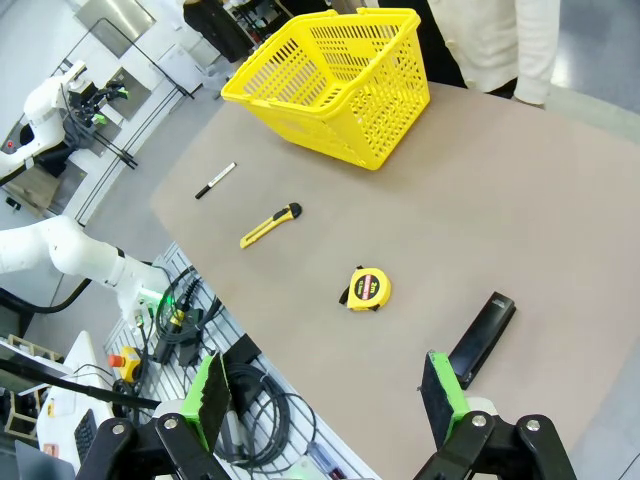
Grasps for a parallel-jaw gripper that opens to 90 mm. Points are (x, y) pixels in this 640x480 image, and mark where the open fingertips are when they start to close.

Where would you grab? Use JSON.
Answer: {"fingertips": [[351, 317], [391, 271]]}

